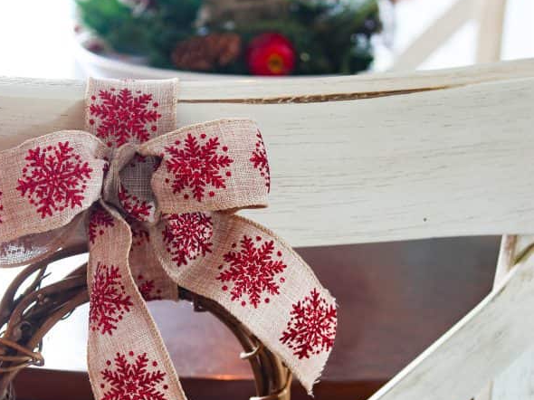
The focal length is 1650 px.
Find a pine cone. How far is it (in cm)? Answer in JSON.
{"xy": [207, 52], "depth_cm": 118.2}
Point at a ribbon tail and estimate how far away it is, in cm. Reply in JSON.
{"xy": [138, 371], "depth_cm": 74.2}
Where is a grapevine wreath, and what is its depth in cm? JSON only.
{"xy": [130, 265], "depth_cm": 75.8}
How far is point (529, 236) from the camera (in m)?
0.773
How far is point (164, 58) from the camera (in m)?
1.206
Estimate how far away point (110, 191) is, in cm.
73.6
